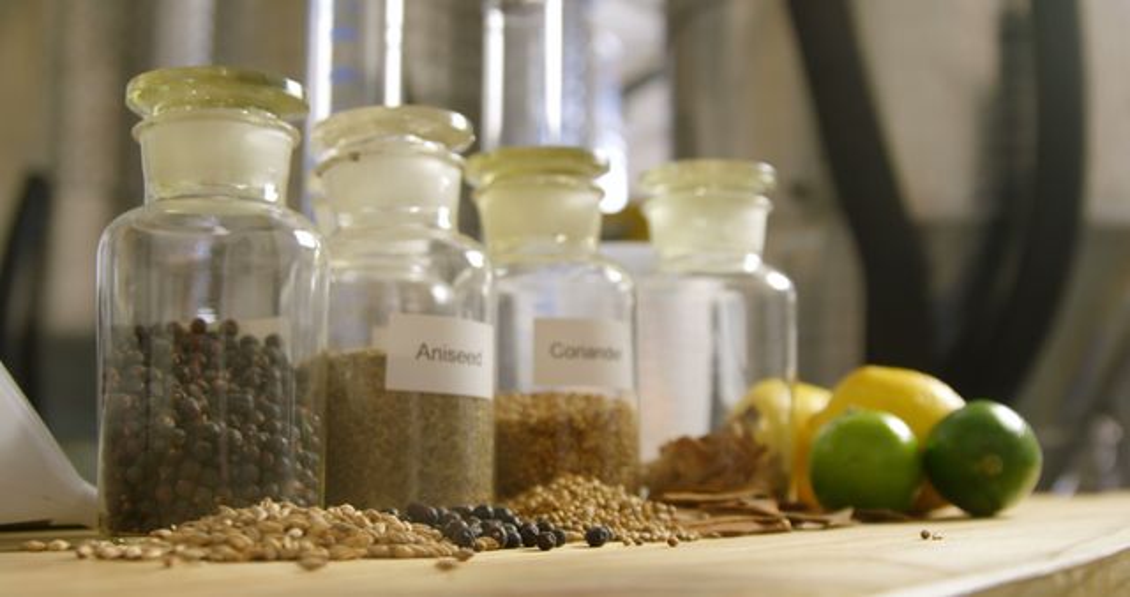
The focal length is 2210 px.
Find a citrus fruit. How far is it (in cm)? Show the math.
Location: (885, 398)
Edges: (795, 451), (950, 387)
Apparent size = sqrt((950 - 795)^2 + (451 - 387)^2) = 168 px
Real size: about 8.1 cm
Depth = focal length * real size / apparent size = 2210 * 8.1 / 168 = 106.6 cm
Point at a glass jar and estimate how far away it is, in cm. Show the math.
Location: (210, 308)
Edges: (196, 516), (221, 68)
Apparent size = sqrt((221 - 196)^2 + (516 - 68)^2) = 449 px
Real size: about 17.0 cm
Depth = focal length * real size / apparent size = 2210 * 17.0 / 449 = 83.7 cm
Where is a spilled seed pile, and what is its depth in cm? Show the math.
Location: (279, 539)
Edges: (25, 546), (467, 550)
Apparent size = sqrt((467 - 25)^2 + (550 - 546)^2) = 442 px
Real size: about 14.7 cm
Depth = focal length * real size / apparent size = 2210 * 14.7 / 442 = 73.5 cm
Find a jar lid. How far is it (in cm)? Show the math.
Location: (214, 90)
Edges: (126, 89), (304, 94)
Apparent size = sqrt((304 - 126)^2 + (94 - 89)^2) = 178 px
Real size: about 6.8 cm
Depth = focal length * real size / apparent size = 2210 * 6.8 / 178 = 84.4 cm
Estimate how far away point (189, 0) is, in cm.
129.0
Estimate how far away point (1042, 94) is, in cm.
134.3
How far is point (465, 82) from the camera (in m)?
1.371
